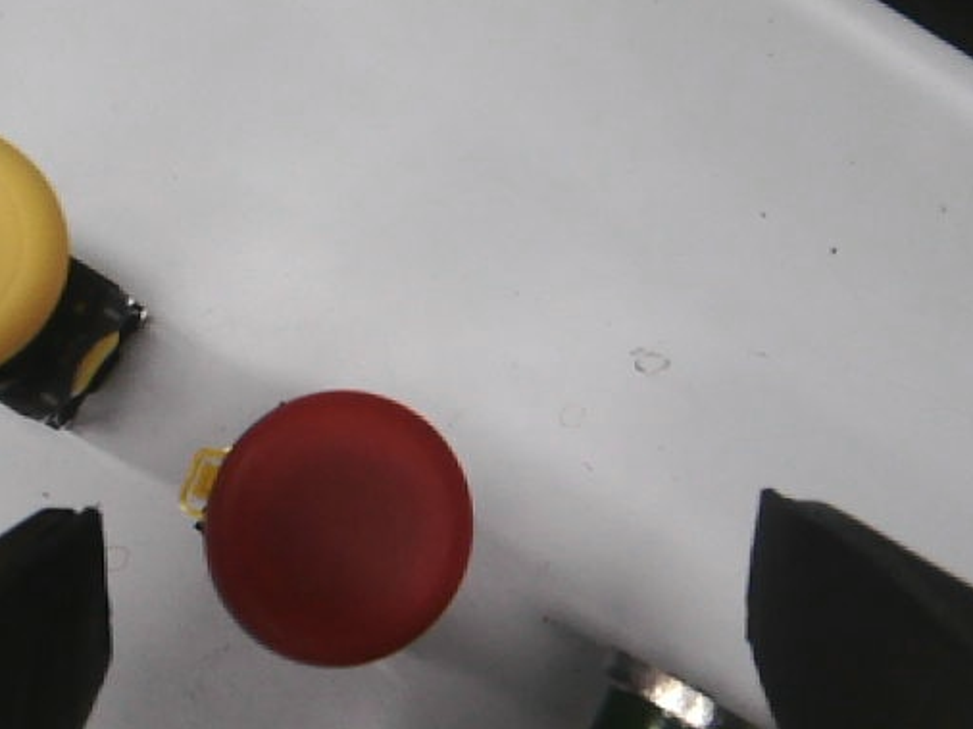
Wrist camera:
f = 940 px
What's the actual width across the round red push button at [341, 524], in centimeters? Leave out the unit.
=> 3.9
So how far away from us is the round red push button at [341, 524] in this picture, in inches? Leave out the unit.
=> 5.3
